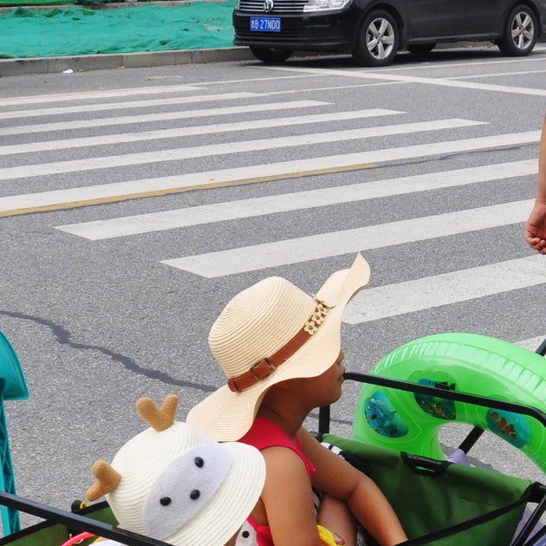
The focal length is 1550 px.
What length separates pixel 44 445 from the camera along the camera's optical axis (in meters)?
5.14

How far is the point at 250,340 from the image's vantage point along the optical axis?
295 cm

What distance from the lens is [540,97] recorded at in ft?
48.1

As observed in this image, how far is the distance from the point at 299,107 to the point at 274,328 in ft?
36.4

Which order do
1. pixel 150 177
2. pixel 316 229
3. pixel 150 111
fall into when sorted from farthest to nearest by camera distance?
pixel 150 111
pixel 150 177
pixel 316 229

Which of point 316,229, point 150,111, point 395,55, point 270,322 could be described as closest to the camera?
point 270,322

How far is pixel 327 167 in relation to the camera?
10613 millimetres

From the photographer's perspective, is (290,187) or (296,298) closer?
(296,298)

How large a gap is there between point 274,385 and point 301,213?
6.10 m

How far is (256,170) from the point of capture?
34.5 ft

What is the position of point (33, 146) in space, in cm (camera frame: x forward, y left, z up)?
(1167, 175, 92)

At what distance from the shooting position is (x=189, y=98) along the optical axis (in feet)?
49.1

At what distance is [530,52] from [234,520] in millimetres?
18164

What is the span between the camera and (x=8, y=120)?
43.9 feet

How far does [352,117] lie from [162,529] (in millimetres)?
10767

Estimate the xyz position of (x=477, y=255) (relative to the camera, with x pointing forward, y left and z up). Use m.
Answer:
(8.04, -1.07, 0.09)

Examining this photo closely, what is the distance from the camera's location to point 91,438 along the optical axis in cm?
522

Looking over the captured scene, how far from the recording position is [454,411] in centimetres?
341

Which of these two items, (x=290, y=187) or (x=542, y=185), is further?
(x=290, y=187)

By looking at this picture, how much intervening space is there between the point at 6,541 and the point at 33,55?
54.9 ft

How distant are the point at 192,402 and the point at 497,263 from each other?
269cm

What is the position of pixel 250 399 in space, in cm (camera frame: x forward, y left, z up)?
(295, 4, -24)

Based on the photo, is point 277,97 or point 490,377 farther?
point 277,97
